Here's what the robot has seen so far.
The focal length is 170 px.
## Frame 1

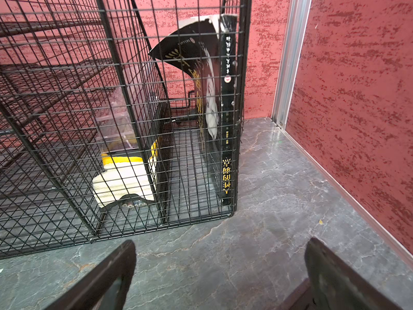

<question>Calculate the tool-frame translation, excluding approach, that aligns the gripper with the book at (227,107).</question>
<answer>right 1.2 centimetres, up 4.5 centimetres</answer>
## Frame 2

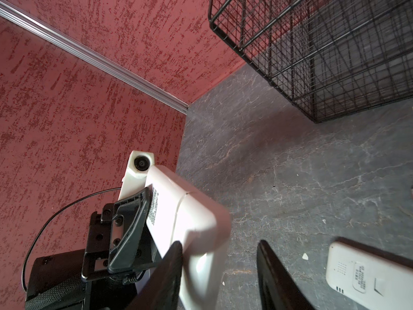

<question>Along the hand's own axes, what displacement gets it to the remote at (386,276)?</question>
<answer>right 18.6 centimetres, down 11.2 centimetres, forward 4.8 centimetres</answer>
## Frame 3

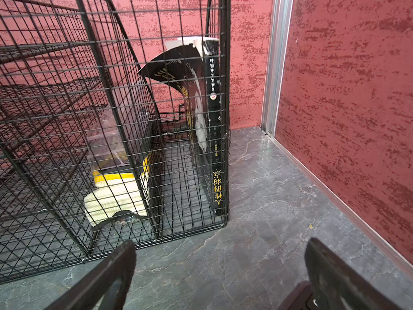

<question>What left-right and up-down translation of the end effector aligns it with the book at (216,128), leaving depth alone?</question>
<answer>right 0.0 centimetres, up 2.4 centimetres</answer>
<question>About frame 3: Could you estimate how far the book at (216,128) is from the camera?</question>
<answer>~18.4 centimetres</answer>
